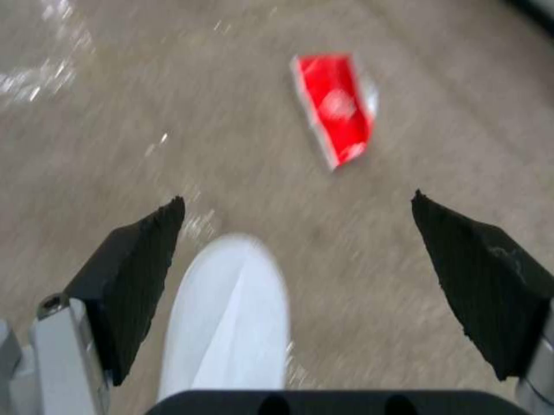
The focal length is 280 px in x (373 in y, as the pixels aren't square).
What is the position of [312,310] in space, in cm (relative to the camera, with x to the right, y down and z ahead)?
(3.7, 8.2, 30.1)

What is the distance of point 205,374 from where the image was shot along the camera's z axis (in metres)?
0.24

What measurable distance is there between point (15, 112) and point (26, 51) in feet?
0.26

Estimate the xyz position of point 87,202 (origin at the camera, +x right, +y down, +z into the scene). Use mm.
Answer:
(-194, -5, 284)

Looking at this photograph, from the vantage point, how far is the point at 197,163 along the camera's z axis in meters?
0.34

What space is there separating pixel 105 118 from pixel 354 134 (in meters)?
0.33

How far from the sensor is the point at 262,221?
332 mm

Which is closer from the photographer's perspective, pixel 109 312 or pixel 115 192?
pixel 109 312

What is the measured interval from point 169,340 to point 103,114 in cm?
22.3

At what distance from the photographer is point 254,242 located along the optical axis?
1.036ft

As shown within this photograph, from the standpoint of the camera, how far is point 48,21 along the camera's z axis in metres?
0.37

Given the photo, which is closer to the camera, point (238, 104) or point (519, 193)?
point (238, 104)

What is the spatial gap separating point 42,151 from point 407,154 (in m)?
0.49

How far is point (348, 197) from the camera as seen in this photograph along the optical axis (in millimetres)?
385

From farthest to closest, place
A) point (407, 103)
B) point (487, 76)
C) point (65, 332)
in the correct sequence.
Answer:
point (487, 76)
point (407, 103)
point (65, 332)

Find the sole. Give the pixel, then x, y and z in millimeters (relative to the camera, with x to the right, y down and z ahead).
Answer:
(231, 323), at (-44, 81, 264)

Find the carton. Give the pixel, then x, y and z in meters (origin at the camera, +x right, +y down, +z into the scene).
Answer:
(338, 106), at (0.091, -0.115, 0.422)

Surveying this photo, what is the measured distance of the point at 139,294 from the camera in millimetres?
87

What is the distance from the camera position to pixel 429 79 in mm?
596
